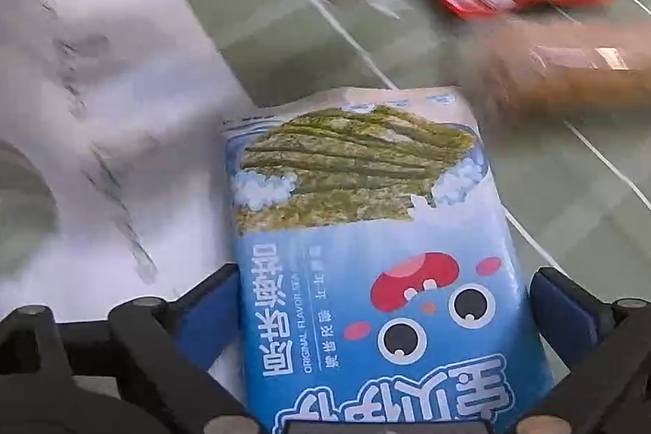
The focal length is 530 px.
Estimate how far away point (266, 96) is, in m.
0.193
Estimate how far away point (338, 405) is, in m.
0.109
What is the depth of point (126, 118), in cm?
18.1
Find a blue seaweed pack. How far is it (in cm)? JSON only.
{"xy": [383, 302], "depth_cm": 12.1}
